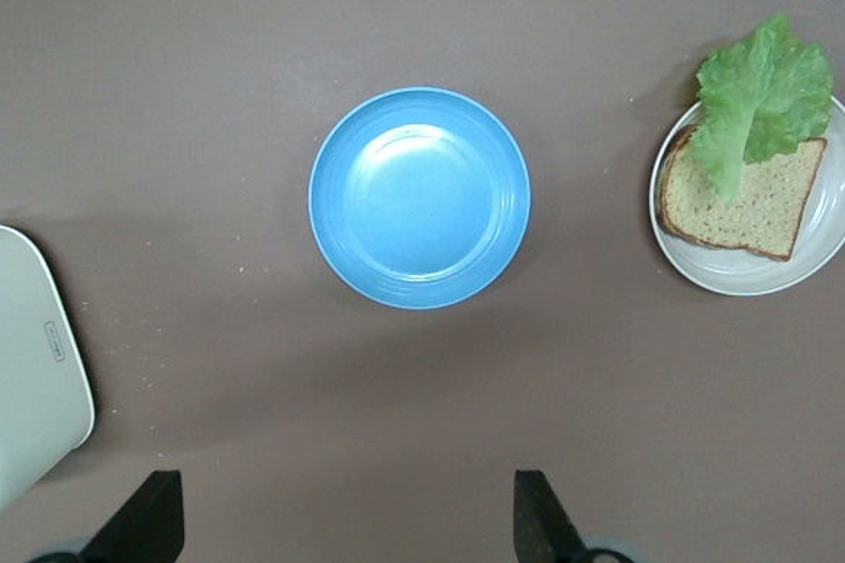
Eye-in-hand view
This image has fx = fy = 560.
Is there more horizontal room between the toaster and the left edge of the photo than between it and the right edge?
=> no
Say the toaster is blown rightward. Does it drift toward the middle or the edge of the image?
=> the middle
